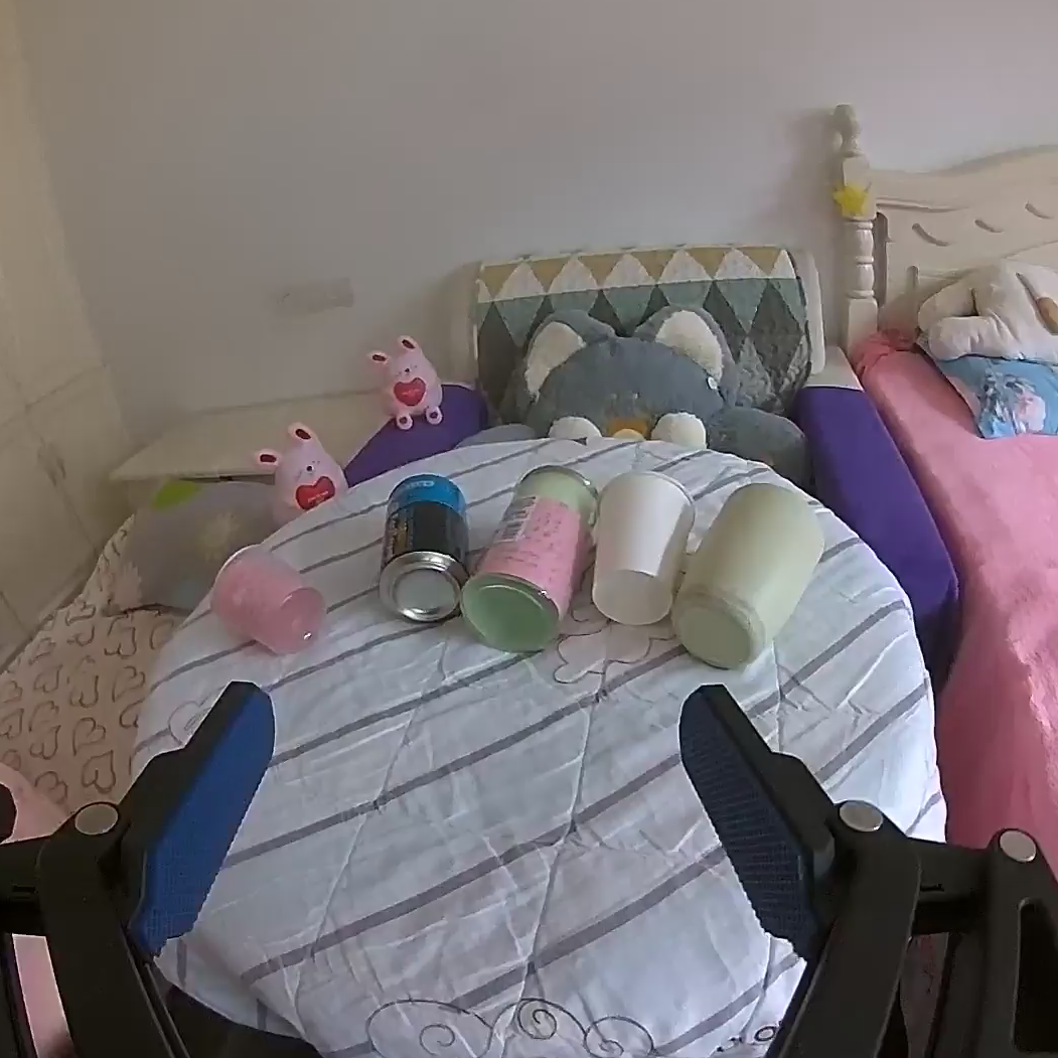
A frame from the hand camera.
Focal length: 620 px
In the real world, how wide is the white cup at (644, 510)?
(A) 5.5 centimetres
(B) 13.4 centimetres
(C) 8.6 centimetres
A
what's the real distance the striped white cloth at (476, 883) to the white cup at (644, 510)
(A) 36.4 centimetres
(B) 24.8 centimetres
B
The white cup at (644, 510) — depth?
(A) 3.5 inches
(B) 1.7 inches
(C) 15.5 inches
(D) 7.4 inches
C
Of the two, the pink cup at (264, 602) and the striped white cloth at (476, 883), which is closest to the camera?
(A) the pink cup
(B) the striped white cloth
B
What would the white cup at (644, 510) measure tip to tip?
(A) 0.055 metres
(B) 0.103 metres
B
